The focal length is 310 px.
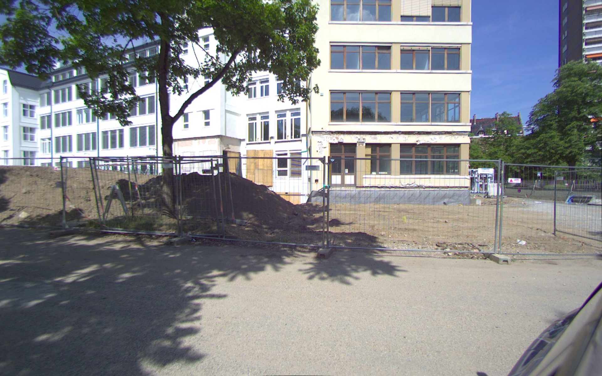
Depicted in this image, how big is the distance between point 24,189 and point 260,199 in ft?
29.0

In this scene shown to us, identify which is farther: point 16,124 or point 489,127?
point 16,124

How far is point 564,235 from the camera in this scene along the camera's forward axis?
9.41 meters

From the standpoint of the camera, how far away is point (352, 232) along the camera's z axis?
31.8 ft

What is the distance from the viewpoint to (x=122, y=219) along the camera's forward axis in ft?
31.3

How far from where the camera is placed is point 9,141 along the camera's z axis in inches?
2073

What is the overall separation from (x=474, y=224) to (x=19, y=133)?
69.0m

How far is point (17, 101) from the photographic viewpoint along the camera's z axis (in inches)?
2085

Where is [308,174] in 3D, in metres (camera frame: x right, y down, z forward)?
(1.15, -0.91, 30.46)

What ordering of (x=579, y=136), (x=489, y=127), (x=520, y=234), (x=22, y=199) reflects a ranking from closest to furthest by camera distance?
(x=520, y=234)
(x=22, y=199)
(x=579, y=136)
(x=489, y=127)

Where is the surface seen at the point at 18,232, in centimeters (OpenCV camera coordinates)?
(-762, 126, 850)

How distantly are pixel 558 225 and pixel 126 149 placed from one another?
47791 mm

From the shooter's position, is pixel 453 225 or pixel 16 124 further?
pixel 16 124

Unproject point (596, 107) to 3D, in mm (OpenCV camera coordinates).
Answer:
(27015, -6643, 28087)

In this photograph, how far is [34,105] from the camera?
5511 cm

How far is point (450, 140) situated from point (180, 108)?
23021 mm

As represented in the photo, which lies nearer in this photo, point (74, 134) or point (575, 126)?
point (575, 126)

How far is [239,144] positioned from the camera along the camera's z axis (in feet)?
116

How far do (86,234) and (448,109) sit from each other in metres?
29.8

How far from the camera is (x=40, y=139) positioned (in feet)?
183

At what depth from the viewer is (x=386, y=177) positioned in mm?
25602

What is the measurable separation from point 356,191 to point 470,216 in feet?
38.0

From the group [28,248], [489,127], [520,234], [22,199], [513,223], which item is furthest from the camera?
[489,127]
